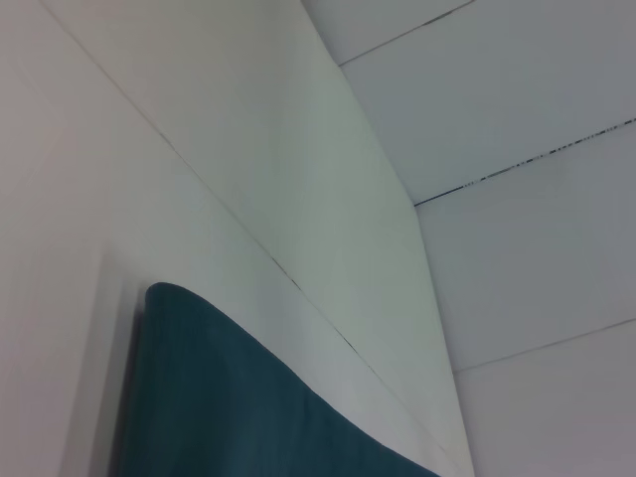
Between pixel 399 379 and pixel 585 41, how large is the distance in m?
0.683

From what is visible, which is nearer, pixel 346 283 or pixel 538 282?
pixel 346 283

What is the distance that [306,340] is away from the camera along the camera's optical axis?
490 millimetres

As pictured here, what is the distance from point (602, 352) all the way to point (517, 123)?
0.441 metres

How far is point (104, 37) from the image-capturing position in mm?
365

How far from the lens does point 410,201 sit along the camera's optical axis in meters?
1.272

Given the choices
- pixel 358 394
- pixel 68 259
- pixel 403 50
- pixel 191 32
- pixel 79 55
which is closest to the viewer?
pixel 68 259

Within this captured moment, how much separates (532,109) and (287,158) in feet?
2.248

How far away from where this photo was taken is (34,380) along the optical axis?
0.231 meters

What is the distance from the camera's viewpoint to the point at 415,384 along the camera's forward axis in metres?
0.777

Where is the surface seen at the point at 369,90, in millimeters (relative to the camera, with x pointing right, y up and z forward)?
(101, 267, 1066)

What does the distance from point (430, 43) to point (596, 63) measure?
0.980 ft

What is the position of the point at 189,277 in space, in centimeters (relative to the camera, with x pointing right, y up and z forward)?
(-7.2, -2.1, 35.7)

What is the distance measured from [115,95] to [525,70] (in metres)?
0.878

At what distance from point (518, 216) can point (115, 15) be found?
3.067 ft

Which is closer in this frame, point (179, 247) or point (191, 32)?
point (179, 247)

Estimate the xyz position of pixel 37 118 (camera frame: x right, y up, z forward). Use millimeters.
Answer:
(-127, 58, 283)

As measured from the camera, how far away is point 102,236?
297 mm

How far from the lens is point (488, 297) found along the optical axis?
1.103 m

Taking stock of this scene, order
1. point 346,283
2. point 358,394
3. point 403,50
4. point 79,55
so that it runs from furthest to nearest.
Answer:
point 403,50
point 346,283
point 358,394
point 79,55

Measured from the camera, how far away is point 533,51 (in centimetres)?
103.0

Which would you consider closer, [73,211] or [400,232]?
[73,211]

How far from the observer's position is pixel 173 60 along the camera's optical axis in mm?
443
